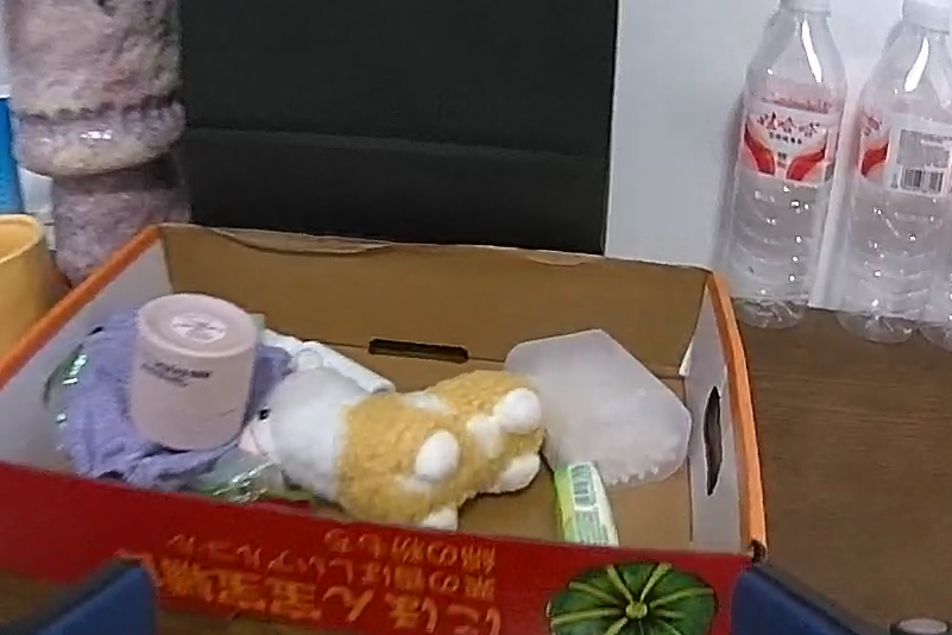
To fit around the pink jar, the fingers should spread 54 mm.
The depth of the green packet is 343 mm.
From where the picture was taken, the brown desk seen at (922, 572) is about 361 mm away.
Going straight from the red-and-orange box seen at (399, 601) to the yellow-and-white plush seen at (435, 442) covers 70 mm.
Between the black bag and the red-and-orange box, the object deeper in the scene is the black bag.
